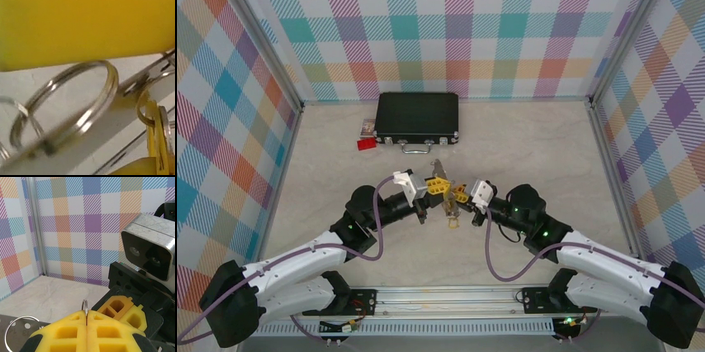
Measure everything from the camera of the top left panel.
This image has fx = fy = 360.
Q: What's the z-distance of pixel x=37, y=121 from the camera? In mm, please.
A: 434
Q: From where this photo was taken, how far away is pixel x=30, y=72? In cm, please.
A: 50.4
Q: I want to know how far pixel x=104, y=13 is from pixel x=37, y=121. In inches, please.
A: 15.0
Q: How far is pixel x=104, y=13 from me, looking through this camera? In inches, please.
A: 2.4
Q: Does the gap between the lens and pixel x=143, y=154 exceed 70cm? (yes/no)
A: No.
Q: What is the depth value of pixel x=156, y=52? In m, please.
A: 0.066
